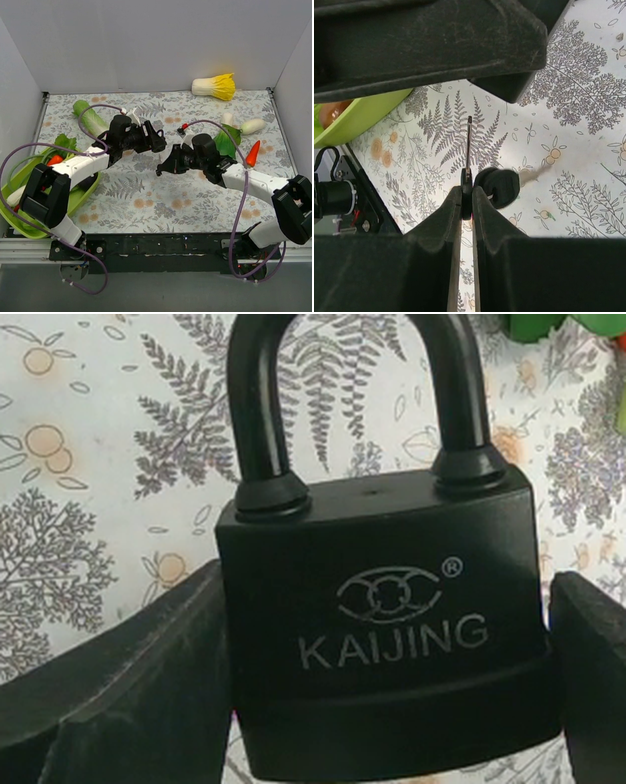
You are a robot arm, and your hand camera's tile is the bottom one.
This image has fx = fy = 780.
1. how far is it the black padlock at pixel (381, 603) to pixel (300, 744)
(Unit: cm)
3.1 cm.
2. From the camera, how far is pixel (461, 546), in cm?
12.1 cm.
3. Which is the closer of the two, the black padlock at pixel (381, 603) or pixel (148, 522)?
The black padlock at pixel (381, 603).
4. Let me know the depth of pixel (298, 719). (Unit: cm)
13.5 cm.
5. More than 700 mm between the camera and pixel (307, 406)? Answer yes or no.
No.
